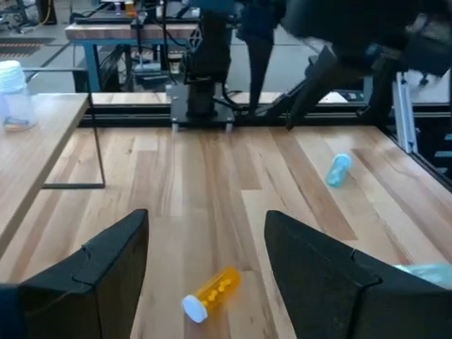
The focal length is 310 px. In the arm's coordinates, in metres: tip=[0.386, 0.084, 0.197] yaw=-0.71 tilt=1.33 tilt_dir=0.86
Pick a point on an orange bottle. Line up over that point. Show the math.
Orange bottle: pixel (212, 292)
Where the gripper would land: below the image
Gap right in the image: about 0.014 m
Gap up in the image: about 0.114 m
Image right, in the arm's axes = (cos(yaw), sin(yaw)) = (cos(-0.71), sin(-0.71)) = (0.758, -0.652)
Image up, in the arm's axes = (-sin(yaw), cos(yaw)) = (0.652, 0.758)
Move = gap right * image right + gap up * image up = 0.014 * (0.758, -0.652) + 0.114 * (0.652, 0.758) = (0.085, 0.077) m
Target = tip + move = (0.386, 0.084) + (0.085, 0.077) = (0.471, 0.161) m
Length of the move = sqrt(0.085^2 + 0.077^2) = 0.115 m
Already lined up (within 0.02 m)? 0.115 >= 0.02, so no
